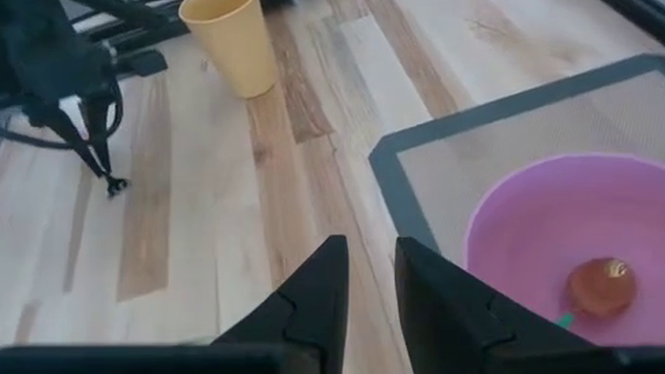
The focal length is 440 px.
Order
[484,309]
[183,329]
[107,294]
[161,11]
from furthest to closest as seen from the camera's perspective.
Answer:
[161,11] → [107,294] → [183,329] → [484,309]

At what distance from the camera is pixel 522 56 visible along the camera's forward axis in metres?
0.447

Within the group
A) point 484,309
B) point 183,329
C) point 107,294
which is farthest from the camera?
point 107,294

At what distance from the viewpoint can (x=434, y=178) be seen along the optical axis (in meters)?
0.376

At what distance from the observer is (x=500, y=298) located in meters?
0.074

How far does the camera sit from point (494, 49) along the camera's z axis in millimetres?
462

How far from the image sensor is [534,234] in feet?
0.954

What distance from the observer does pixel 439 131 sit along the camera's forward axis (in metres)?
0.408

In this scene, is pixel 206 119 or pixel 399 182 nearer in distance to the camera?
pixel 399 182

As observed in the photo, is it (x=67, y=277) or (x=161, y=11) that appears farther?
(x=161, y=11)

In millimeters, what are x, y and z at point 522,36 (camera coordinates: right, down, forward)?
(200, -159, 467)

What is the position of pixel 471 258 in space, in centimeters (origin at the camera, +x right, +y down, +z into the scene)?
(8.1, 4.2, 26.2)

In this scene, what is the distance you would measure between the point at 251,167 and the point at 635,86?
1.167ft

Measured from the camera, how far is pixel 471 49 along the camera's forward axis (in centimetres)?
47.0

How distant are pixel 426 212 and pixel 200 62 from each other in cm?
37.3

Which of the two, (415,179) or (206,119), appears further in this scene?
(206,119)

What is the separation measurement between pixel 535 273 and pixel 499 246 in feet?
0.121

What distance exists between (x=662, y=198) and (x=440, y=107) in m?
0.210

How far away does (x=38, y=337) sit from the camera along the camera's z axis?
362 millimetres

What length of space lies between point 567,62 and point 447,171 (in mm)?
177

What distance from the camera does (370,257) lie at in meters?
0.343

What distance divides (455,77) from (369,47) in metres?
0.115

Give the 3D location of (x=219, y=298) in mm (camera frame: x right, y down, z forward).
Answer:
(-89, 87, 349)
